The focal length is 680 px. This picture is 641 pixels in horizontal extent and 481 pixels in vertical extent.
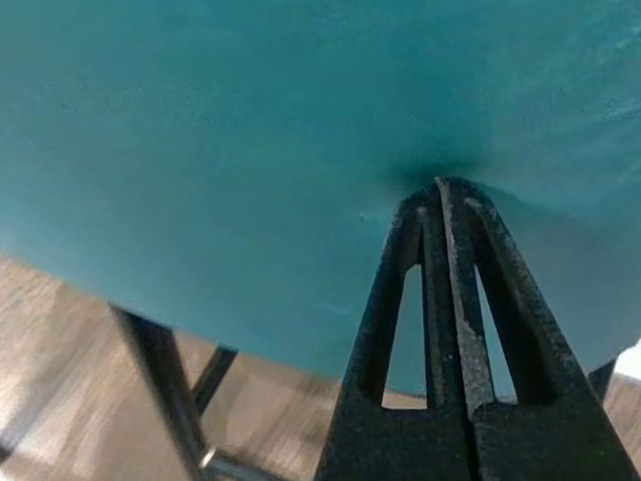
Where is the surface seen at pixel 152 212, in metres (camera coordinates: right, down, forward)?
(-0.043, -0.007, 0.184)

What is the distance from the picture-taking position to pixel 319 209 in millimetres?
164

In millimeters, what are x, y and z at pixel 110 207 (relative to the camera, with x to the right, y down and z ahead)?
(-55, -9, 185)

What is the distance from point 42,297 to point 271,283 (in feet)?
3.016

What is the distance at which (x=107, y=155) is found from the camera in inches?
6.51

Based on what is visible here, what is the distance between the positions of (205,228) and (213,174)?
2.6 centimetres

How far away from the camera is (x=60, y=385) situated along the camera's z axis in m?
0.940

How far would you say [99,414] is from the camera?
90.2 centimetres

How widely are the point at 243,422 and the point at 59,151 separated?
0.729 m

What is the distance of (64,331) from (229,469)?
0.368 metres

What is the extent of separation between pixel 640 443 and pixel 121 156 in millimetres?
741

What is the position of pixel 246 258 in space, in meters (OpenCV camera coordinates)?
(-0.020, 0.005, 0.193)

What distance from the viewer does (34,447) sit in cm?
89.3

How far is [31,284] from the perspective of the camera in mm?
1043

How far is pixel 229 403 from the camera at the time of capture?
0.869 meters

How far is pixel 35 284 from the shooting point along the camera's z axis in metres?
1.041

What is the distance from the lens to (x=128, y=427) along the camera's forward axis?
2.896ft
